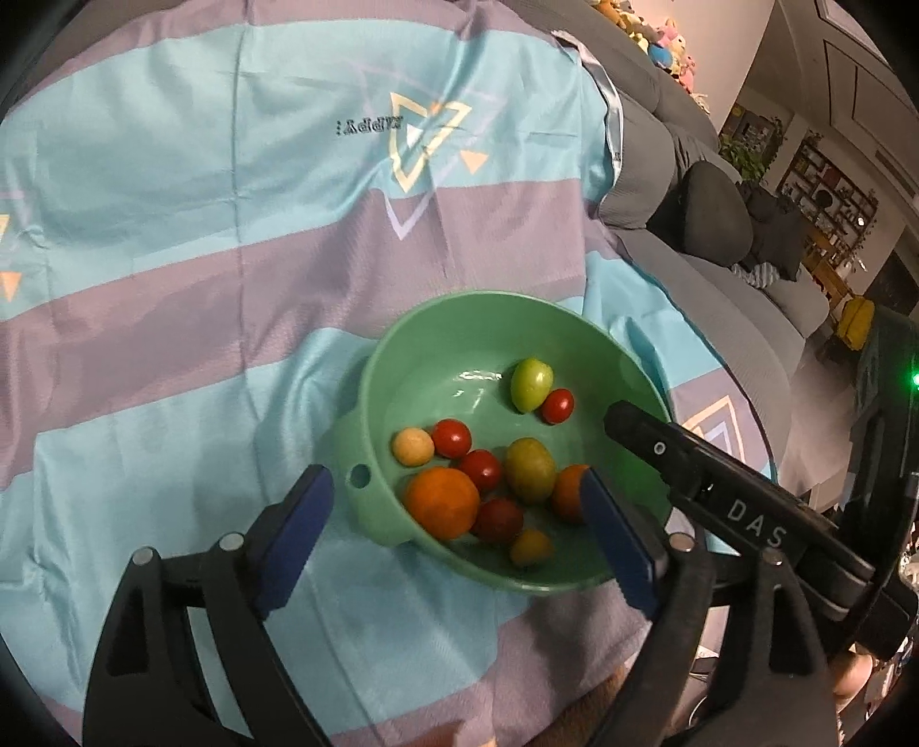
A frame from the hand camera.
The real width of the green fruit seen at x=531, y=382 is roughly 32 mm.
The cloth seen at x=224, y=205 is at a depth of 265 mm.
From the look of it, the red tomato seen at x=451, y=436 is 238 mm from the camera.
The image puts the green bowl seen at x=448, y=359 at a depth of 270 mm.
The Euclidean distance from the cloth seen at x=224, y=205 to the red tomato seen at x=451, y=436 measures 314 mm.
